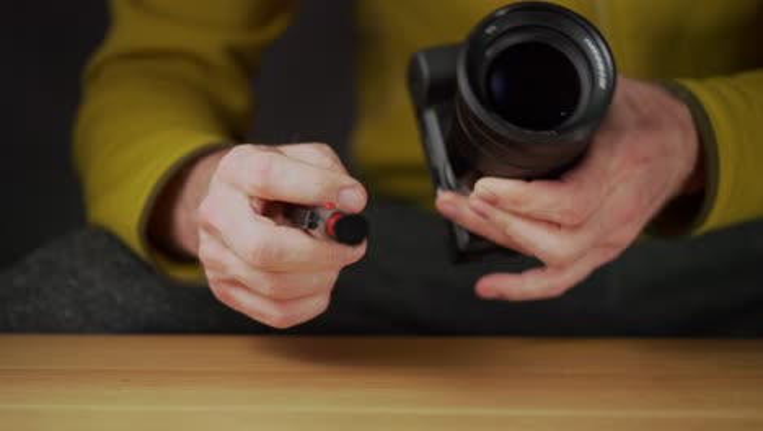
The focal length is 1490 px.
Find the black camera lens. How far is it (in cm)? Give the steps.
Location: (533, 87)
Edge pixels: (488, 71), (579, 102)
Span in the image = sqrt((579 - 488)**2 + (102 - 71)**2) = 96 px
True span ~ 5.6 cm
Depth = focal length * true span / span in the image = 1490 * 5.6 / 96 = 86.9 cm
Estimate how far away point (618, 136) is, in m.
0.95
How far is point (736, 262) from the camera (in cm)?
123.6
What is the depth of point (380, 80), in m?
1.23
